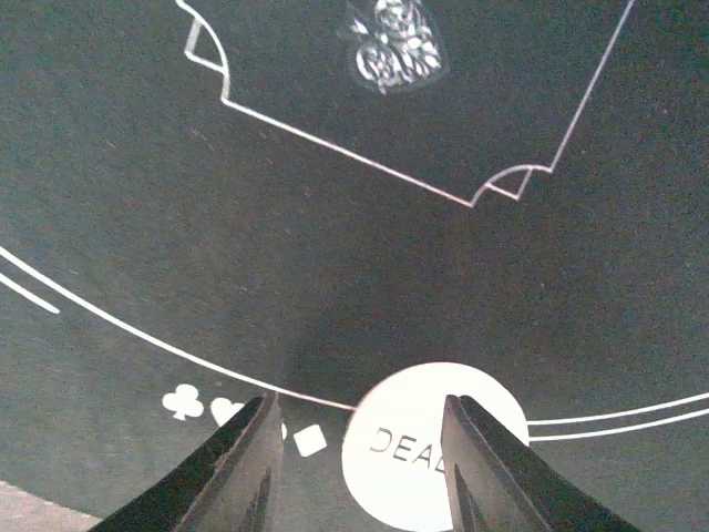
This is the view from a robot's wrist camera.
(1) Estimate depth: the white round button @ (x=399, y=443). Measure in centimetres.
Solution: 10.7 centimetres.
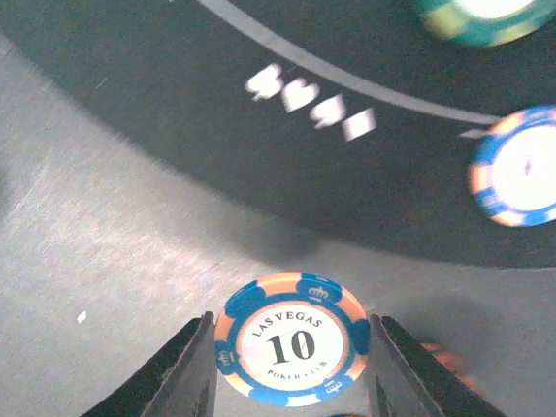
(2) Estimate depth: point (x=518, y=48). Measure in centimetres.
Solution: 11.6 centimetres.
